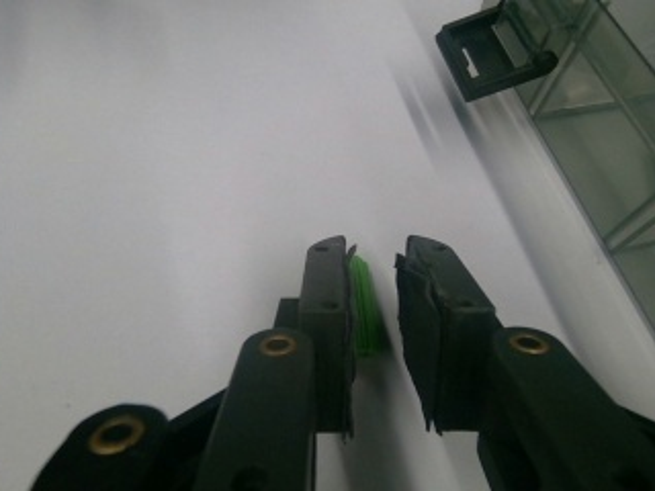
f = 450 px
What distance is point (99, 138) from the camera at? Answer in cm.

13.5 cm

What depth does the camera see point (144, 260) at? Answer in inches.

4.6 in

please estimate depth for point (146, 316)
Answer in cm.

11.0 cm

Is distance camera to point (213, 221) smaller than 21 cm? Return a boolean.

true

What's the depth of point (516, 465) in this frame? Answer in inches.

2.3 in

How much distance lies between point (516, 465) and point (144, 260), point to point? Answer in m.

0.097 m

